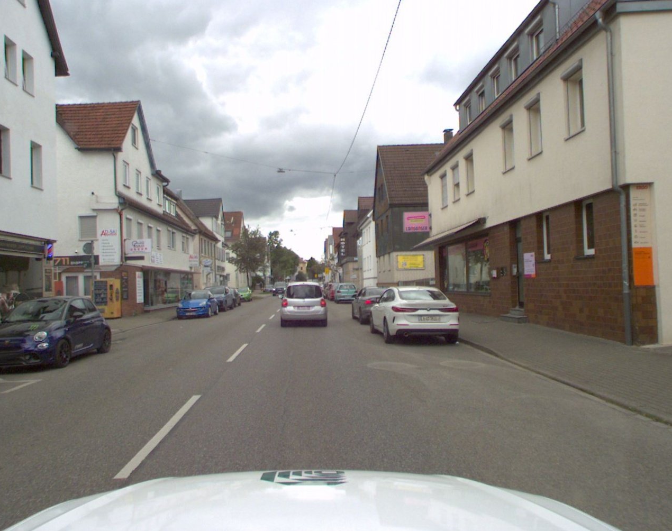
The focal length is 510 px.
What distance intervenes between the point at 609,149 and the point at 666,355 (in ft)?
14.2

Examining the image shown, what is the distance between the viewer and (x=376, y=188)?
4439 centimetres

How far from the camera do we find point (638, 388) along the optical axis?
7.23 m

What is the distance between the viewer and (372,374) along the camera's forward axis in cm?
859

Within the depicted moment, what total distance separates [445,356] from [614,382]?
3.47 meters

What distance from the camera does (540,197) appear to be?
14.3 m

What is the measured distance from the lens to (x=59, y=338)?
33.1 feet

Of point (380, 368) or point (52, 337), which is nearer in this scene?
point (380, 368)

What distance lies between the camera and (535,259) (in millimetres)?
15051

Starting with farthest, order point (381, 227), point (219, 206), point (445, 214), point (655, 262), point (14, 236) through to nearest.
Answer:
point (219, 206), point (381, 227), point (445, 214), point (14, 236), point (655, 262)

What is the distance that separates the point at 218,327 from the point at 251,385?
37.8 feet

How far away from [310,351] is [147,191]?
2290 centimetres

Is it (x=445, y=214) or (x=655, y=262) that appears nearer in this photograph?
(x=655, y=262)

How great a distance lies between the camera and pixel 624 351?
396 inches

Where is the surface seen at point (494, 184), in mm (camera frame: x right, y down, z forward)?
(5197, -2644, 17625)

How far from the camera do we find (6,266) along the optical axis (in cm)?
1771

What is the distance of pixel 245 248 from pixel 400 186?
875 inches

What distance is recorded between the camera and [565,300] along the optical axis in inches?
526

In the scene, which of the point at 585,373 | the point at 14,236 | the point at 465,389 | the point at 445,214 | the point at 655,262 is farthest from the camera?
the point at 445,214

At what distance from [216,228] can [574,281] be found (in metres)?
46.0

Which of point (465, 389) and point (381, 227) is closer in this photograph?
point (465, 389)

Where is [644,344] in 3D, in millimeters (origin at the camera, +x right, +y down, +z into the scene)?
(6016, 1549, 10619)

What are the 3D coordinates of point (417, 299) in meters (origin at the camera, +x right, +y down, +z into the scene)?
(1.94, 0.83, 12.71)
